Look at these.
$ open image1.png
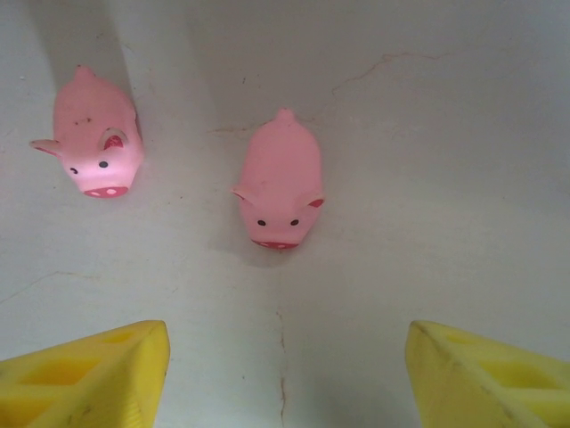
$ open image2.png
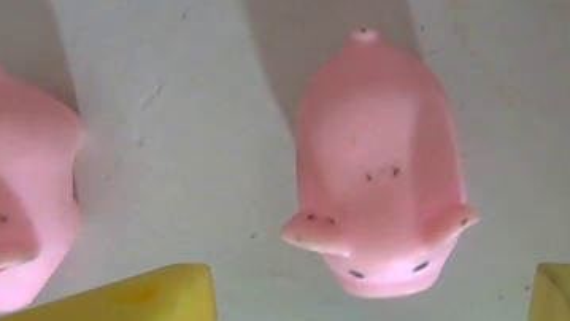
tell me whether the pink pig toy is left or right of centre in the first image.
left
